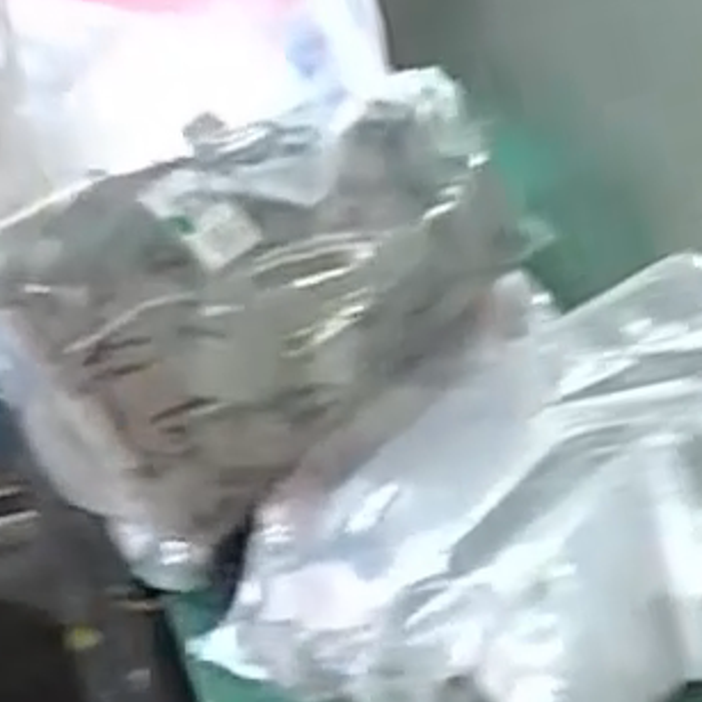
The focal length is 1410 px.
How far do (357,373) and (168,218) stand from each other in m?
0.097

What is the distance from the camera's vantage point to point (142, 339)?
54.0cm

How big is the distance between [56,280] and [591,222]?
0.402 meters

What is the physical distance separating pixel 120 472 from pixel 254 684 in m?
0.102

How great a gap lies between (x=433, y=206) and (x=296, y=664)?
0.196 m

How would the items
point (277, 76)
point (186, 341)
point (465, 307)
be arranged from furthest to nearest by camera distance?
point (277, 76) → point (465, 307) → point (186, 341)

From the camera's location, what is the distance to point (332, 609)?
1.592 feet

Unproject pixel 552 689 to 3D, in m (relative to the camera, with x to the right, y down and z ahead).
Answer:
(0.061, 0.102, 0.430)

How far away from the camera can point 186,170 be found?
570 millimetres

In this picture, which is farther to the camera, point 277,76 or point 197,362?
point 277,76

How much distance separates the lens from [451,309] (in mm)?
604

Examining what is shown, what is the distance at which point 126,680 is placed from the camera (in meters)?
0.737

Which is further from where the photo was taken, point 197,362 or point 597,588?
point 197,362

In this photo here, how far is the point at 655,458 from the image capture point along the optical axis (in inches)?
16.68

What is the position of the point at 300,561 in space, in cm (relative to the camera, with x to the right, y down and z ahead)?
(-1.8, 7.5, 50.6)

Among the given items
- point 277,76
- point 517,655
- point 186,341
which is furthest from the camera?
point 277,76

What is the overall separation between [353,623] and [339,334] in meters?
0.128

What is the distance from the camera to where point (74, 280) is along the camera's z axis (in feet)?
1.748

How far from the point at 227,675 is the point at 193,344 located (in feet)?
0.418

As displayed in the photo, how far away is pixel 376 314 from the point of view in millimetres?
571

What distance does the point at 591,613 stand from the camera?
433mm

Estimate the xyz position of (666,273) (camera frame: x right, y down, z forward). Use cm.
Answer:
(11.6, -2.9, 52.4)

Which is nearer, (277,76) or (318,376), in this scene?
(318,376)
